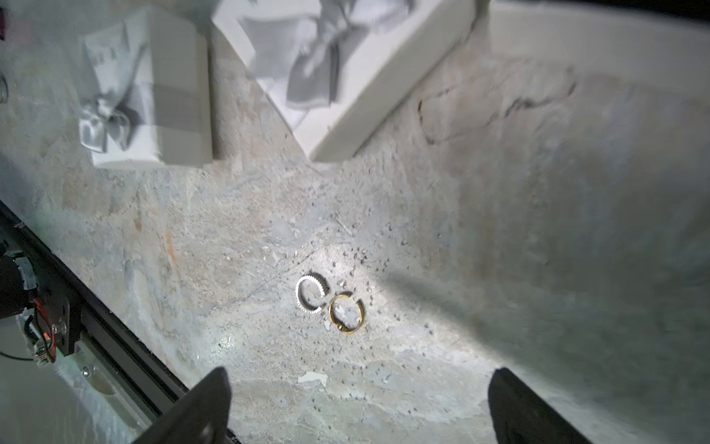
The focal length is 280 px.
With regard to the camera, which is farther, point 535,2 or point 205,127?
point 205,127

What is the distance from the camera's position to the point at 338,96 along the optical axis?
0.319 ft

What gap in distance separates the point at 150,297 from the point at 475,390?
24.8 centimetres

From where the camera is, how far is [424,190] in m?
0.125

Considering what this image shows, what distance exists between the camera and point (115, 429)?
280 mm

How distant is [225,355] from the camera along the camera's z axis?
0.650 feet

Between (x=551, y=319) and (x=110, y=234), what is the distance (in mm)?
328

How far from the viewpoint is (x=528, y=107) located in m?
0.106

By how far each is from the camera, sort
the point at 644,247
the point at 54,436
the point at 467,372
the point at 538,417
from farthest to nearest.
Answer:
the point at 54,436, the point at 467,372, the point at 644,247, the point at 538,417

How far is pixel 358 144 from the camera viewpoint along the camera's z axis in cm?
12.3

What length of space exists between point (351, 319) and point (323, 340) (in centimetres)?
2.4

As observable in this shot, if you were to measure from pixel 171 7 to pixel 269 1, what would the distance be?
13.1cm

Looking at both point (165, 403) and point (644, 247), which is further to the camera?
point (165, 403)

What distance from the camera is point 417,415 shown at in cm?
13.9

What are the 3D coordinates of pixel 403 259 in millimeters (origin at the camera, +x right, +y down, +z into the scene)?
(23, 17, 133)

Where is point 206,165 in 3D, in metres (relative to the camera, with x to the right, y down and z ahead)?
(-0.097, -0.035, 0.185)

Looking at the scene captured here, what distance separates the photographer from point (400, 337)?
13.8 centimetres
